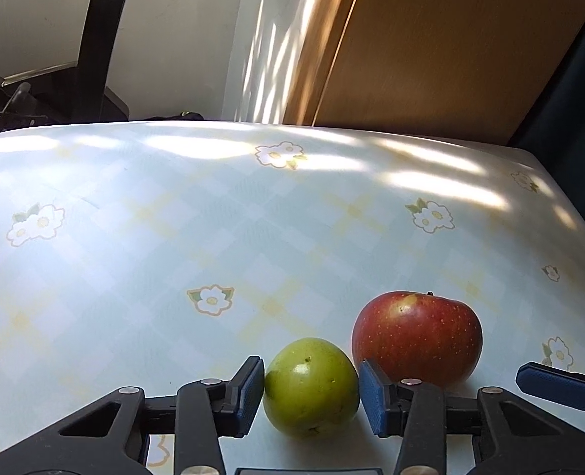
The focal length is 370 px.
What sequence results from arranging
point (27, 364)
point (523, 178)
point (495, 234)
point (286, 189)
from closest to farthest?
1. point (27, 364)
2. point (286, 189)
3. point (495, 234)
4. point (523, 178)

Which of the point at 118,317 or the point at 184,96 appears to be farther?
the point at 184,96

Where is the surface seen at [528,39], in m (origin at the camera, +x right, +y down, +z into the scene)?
(0.276, -0.250, 0.334)

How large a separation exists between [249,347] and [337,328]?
0.054m

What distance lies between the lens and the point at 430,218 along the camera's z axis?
30.0 cm

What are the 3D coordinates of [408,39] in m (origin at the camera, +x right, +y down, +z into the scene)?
(0.113, -0.205, 0.327)

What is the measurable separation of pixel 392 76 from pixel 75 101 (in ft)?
1.806

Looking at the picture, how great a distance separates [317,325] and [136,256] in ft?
0.390

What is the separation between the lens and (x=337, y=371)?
13.5cm

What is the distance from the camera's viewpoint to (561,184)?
468mm

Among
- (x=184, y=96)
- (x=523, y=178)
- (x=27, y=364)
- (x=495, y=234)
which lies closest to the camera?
(x=27, y=364)

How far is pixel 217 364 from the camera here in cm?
18.4

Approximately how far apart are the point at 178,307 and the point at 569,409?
0.292 meters

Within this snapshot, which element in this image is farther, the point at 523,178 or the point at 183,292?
the point at 523,178

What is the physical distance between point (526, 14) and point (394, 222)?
12.22 inches

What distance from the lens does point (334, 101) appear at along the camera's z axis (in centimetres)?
37.7

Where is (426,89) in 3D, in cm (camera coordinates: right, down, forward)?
(15.0, -17.4, 38.3)

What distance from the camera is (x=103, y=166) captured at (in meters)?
0.261

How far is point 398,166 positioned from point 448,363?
0.223m

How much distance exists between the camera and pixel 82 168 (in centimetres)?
25.5

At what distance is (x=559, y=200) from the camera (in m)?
0.400

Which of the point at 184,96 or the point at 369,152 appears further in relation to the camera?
the point at 184,96

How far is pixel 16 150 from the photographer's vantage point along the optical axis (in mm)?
255
